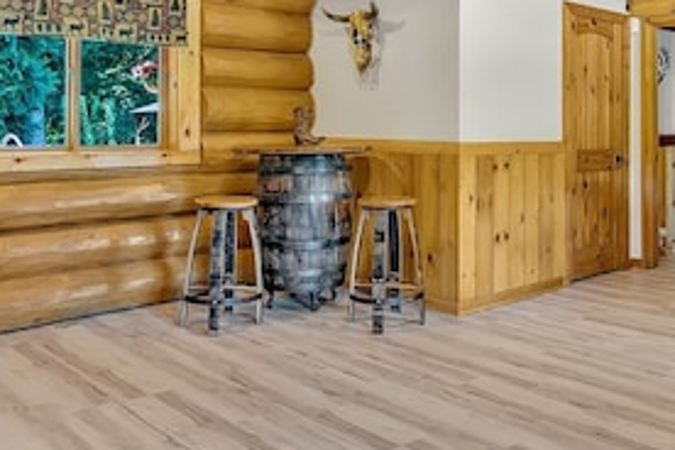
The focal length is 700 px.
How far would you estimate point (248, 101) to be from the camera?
18.3 ft

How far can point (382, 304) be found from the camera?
442 cm

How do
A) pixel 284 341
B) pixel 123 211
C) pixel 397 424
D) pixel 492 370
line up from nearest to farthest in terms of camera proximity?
1. pixel 397 424
2. pixel 492 370
3. pixel 284 341
4. pixel 123 211

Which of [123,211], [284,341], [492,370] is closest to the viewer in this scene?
[492,370]

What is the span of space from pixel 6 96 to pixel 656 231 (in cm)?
523

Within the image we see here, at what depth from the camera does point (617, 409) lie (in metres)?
3.04

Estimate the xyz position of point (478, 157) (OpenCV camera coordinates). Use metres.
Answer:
(0.98, -0.46, 4.70)

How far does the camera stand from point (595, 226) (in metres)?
5.71

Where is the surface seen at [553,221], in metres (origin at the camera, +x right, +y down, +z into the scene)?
(1.69, -0.03, 5.29)

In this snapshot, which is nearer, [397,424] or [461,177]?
[397,424]

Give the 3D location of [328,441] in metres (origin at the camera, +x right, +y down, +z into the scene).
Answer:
(-0.01, 0.84, 2.95)

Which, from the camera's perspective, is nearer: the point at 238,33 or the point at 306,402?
the point at 306,402

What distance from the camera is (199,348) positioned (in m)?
4.26

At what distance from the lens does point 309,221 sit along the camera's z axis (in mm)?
4750

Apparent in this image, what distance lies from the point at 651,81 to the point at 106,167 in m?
4.53

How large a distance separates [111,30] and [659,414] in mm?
4090

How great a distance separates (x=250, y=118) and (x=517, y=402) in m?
3.24

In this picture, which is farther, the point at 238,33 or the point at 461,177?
the point at 238,33

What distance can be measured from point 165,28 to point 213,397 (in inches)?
110

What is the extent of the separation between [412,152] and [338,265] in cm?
93

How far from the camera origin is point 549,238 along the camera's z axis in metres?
5.28

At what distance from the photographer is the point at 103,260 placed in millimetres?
5073

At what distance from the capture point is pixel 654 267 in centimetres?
603
